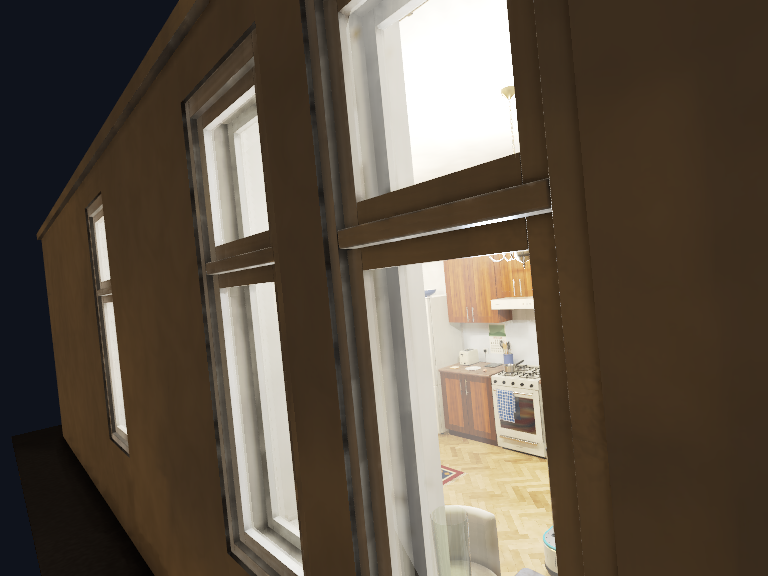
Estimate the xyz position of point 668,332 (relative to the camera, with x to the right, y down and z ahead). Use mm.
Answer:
(461, 72, 718)

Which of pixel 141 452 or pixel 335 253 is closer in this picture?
pixel 335 253

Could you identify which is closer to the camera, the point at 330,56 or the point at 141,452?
the point at 330,56

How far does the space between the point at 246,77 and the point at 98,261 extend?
11.305 feet

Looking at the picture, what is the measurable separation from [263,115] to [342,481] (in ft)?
4.383

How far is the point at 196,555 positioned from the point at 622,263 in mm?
2940

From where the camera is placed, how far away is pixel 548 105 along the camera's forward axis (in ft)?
2.802

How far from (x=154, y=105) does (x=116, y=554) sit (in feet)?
12.262

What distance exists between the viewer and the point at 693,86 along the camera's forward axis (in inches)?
26.24

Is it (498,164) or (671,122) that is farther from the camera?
(498,164)

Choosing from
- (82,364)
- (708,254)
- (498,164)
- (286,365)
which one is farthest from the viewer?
(82,364)

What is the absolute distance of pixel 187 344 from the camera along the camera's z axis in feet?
8.067

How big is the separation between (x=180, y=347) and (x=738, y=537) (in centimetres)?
254.1

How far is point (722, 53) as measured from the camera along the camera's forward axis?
638 millimetres

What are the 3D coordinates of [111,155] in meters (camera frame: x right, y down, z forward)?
(-2.083, -1.013, 3.390)

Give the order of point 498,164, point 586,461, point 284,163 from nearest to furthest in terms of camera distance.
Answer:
1. point 586,461
2. point 498,164
3. point 284,163

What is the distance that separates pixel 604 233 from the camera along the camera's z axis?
30.65 inches

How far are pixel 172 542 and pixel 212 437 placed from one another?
1334mm

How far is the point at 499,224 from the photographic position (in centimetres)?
99.0

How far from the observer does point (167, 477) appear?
117.47 inches

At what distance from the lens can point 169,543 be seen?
308.6 centimetres

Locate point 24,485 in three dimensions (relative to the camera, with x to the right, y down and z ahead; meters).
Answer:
(-4.533, 2.490, 5.593)

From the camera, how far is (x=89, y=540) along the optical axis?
411.9 cm
